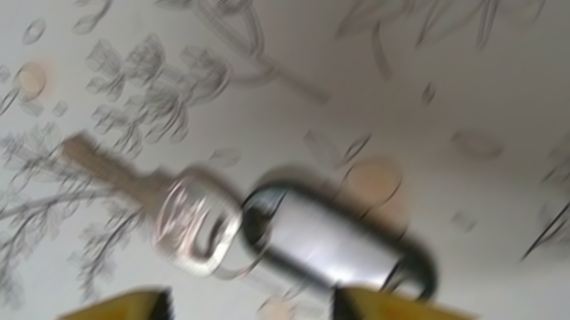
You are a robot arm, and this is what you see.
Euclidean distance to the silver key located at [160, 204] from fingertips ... 54 millimeters
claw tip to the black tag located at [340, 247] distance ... 39 millimeters
